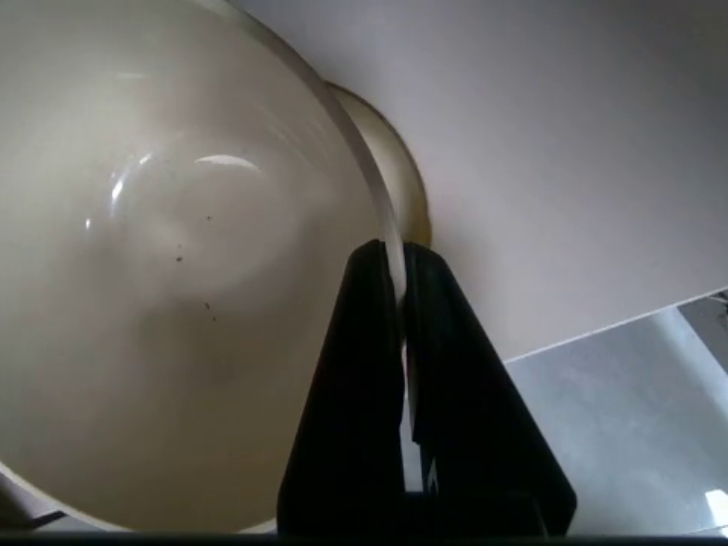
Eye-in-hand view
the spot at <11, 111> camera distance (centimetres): 14.5
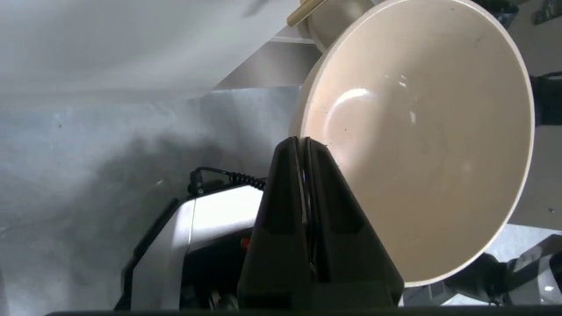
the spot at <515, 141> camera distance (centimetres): 16.7
